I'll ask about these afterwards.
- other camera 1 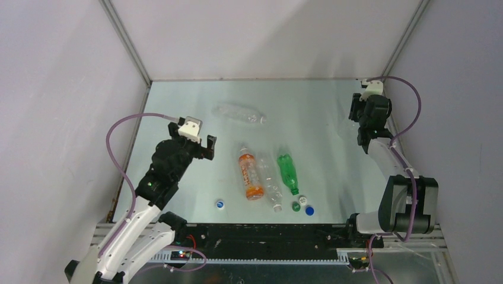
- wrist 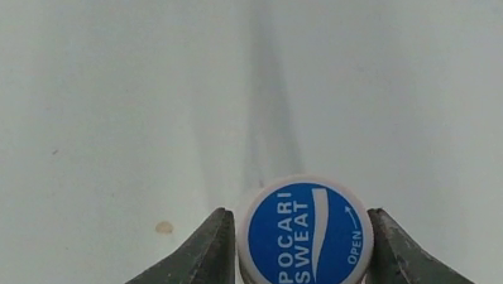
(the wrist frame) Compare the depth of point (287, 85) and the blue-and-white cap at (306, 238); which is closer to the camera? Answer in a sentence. Point (287, 85) and the blue-and-white cap at (306, 238) differ in depth, and the closer of them is the blue-and-white cap at (306, 238).
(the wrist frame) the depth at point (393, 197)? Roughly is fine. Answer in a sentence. Seen from the camera, point (393, 197) lies at a depth of 13 inches.
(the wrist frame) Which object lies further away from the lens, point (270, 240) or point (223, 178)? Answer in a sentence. Measured from the camera, the farther of point (270, 240) and point (223, 178) is point (223, 178).
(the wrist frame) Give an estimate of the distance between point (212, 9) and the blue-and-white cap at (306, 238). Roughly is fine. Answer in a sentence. The distance separating point (212, 9) and the blue-and-white cap at (306, 238) is roughly 12 inches.
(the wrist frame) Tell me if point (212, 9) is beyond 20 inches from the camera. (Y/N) N.
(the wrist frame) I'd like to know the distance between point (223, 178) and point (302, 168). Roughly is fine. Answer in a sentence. The straight-line distance between point (223, 178) and point (302, 168) is 2 inches.
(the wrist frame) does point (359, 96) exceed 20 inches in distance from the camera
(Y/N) N.
